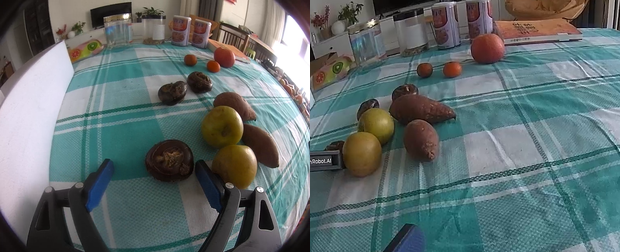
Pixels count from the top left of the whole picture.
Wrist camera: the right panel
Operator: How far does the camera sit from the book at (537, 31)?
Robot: 58.4 cm
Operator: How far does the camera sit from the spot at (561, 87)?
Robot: 36.8 cm
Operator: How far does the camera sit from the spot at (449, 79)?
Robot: 45.6 cm
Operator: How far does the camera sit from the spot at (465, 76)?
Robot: 45.9 cm
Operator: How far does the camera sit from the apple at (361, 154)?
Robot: 26.3 cm
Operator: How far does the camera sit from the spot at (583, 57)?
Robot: 45.7 cm
